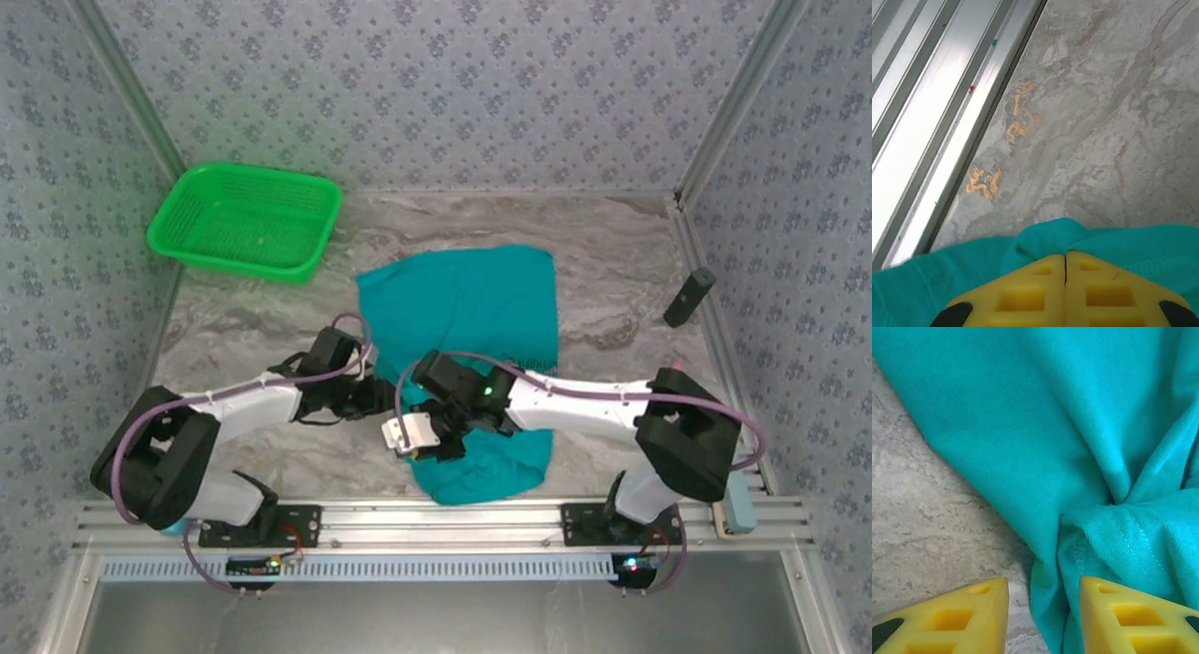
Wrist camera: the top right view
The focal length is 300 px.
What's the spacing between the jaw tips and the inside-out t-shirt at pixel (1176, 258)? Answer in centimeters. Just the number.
7.5
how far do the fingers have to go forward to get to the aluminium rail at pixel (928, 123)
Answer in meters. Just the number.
0.086
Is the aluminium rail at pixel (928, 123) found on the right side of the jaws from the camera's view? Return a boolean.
False
